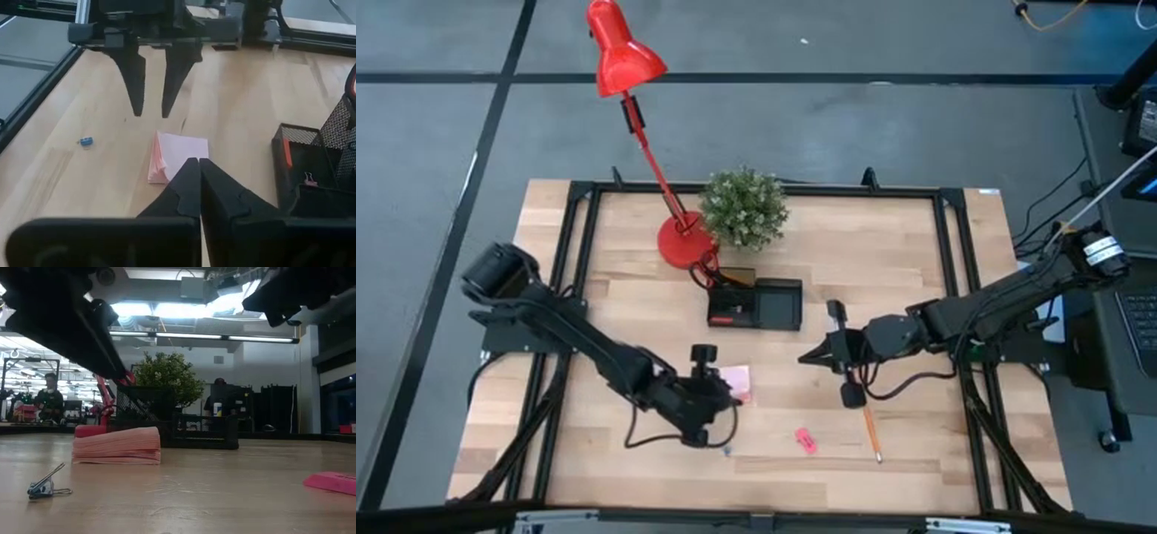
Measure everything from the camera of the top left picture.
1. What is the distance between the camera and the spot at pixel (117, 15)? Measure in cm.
23.6 cm
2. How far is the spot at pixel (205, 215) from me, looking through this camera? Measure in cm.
8.6 cm
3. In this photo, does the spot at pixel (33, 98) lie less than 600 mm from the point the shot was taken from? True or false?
true
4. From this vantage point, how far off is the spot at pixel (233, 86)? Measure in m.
0.442 m
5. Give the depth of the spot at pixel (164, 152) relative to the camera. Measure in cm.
31.3 cm
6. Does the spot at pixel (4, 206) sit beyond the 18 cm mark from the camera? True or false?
true
